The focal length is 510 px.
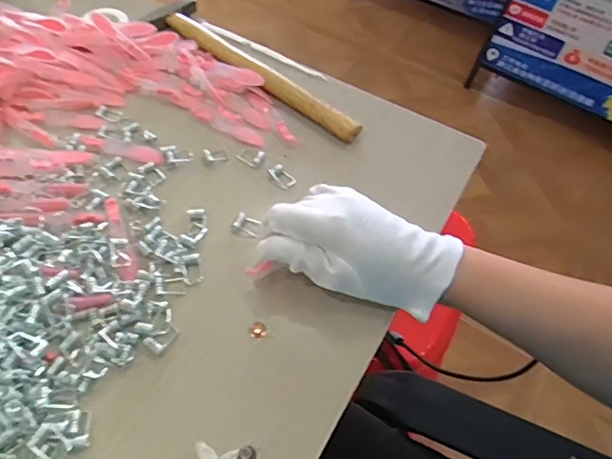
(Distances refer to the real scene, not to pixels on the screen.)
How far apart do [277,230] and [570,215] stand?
139.7cm

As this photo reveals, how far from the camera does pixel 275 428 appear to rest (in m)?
0.327

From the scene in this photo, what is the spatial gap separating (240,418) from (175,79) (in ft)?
1.042

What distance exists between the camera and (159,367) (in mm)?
336

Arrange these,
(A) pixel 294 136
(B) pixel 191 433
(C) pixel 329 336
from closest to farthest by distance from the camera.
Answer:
(B) pixel 191 433
(C) pixel 329 336
(A) pixel 294 136

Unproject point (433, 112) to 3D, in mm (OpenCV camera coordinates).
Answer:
(427, -394, 1686)

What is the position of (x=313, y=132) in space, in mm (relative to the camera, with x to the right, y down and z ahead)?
(6, -90, 460)

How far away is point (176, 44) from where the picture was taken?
1.624ft

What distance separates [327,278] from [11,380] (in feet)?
0.673

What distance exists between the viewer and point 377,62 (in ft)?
5.738

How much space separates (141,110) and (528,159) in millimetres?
1449

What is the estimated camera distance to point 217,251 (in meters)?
0.388

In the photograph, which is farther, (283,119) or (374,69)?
(374,69)

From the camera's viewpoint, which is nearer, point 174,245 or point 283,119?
point 174,245

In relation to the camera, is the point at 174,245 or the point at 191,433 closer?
the point at 191,433

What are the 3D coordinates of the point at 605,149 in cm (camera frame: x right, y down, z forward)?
(91.1, -24.8, 157.2)

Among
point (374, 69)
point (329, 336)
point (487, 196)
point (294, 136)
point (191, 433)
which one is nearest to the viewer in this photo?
point (191, 433)

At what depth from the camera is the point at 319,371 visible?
1.147 ft

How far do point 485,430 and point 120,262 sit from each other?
13.05 inches

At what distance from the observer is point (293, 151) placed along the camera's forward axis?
0.447 meters

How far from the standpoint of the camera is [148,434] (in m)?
0.315

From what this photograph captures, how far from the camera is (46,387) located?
0.317m

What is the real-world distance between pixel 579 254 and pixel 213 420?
1.372 m
